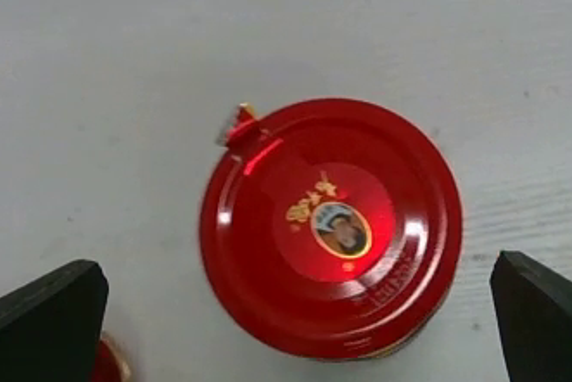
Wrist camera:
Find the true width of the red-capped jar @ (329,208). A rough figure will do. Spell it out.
six centimetres

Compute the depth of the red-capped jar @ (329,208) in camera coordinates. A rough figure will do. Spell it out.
seventeen centimetres

